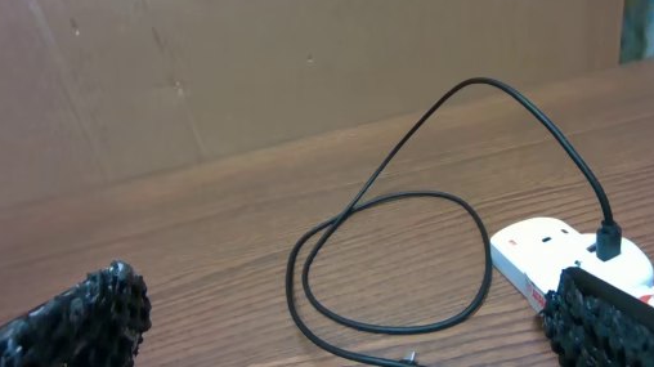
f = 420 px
### How far is the white power strip displaced sideways from the gripper fingers in centimeters?
Right: 13.8 centimetres.

### What distance along the pointing axis separates the jaws from the white power strip in centimeters?
17.7 centimetres.

